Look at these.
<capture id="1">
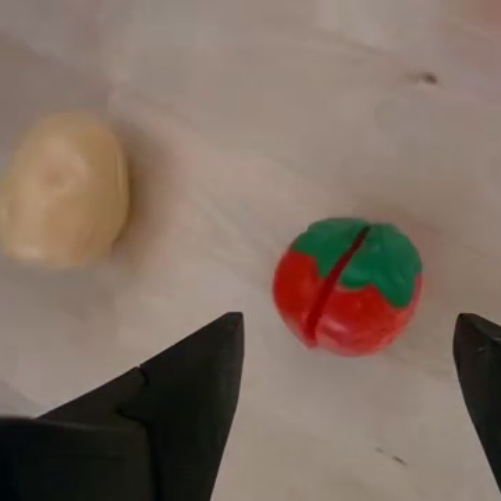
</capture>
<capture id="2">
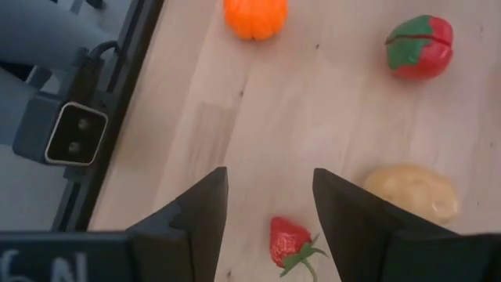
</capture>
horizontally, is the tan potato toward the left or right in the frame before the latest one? left
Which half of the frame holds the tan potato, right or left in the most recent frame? right
